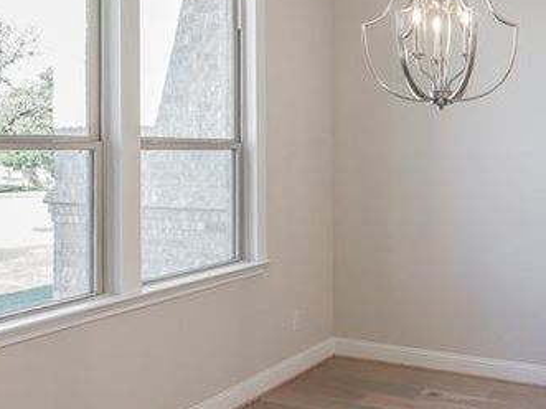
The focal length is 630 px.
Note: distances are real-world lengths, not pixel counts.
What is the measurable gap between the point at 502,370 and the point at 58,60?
116 inches

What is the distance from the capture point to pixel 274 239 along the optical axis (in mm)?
3938

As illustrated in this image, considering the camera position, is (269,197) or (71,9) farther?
(269,197)

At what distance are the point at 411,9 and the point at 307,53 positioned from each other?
2.13 metres

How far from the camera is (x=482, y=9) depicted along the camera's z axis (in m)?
3.62

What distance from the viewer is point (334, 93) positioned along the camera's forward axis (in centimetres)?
433

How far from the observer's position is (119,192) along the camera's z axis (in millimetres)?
3039

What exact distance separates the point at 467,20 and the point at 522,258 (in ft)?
6.70

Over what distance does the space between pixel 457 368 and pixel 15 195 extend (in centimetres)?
269

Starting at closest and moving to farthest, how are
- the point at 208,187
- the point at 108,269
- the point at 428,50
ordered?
1. the point at 428,50
2. the point at 108,269
3. the point at 208,187

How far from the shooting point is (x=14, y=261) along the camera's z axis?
2783 millimetres

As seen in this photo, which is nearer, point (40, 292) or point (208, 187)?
point (40, 292)

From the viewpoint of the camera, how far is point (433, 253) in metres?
3.98

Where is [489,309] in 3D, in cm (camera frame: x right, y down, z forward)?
(136, 65, 378)

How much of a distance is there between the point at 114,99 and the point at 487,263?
7.59 ft

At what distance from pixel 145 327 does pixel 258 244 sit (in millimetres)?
855

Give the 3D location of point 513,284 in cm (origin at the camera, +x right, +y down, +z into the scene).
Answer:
(149, 49, 367)

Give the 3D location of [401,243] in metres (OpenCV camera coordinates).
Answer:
(0.88, 0.25, 4.12)

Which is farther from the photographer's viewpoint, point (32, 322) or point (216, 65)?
point (216, 65)

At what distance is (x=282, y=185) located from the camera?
3996mm

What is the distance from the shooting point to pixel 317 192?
4.30 m

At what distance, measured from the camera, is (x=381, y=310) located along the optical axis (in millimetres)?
4254

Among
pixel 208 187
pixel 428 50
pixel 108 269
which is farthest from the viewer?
pixel 208 187
